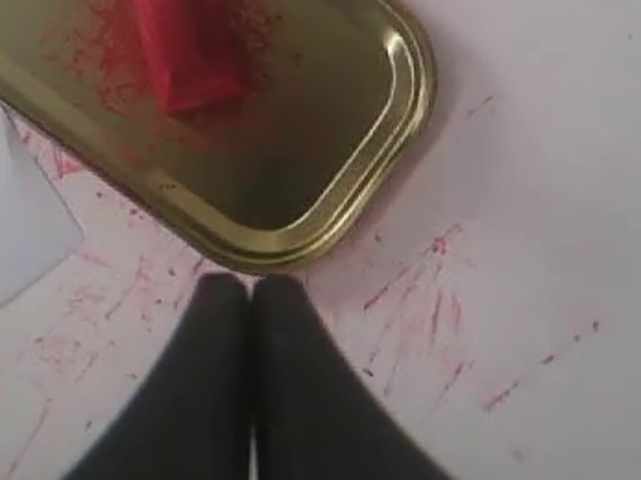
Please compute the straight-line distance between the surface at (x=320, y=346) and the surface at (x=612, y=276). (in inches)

6.8

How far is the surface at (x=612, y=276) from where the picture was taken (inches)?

10.1

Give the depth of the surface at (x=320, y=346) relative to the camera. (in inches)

4.0

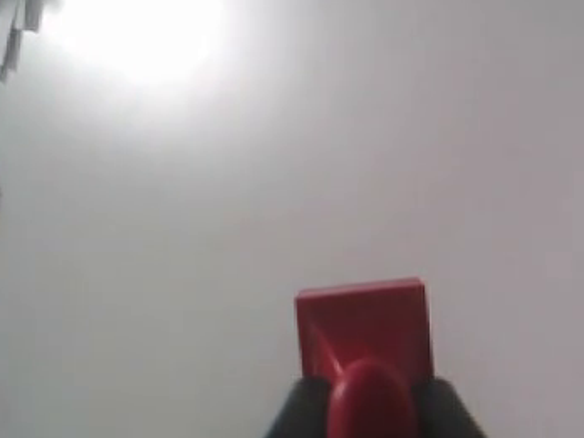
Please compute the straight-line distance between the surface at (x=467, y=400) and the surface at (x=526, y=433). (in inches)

0.9

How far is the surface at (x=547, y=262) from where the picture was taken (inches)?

9.7

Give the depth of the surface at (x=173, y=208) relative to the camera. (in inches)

15.6

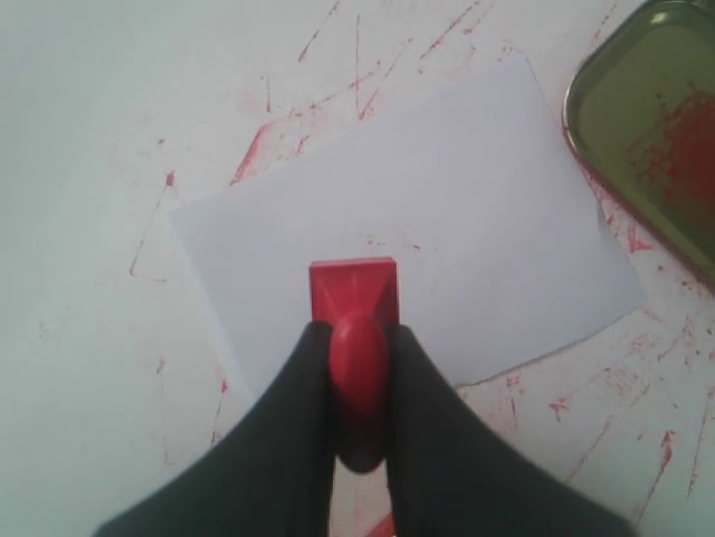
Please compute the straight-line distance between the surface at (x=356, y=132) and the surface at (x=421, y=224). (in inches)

1.7

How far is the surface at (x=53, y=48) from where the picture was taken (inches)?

8.5

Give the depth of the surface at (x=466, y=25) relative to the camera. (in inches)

8.6

